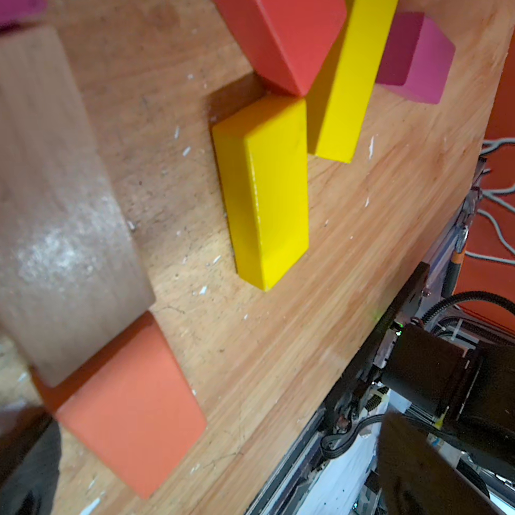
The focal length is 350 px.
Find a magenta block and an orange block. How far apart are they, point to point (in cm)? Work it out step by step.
Magenta block: at (417, 56), depth ≈ 15.6 cm
Orange block: at (126, 405), depth ≈ 9.4 cm
Offset across the image ≈ 16.1 cm
Depth offset = 15.6 - 9.4 = 6.2 cm
Distance = sqrt(offset across the image^2 + depth offset^2) = sqrt(16.1^2 + 6.2^2) = 17.3 cm
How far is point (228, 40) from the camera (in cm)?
9.7
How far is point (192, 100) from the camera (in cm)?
9.4
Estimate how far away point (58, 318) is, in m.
0.071
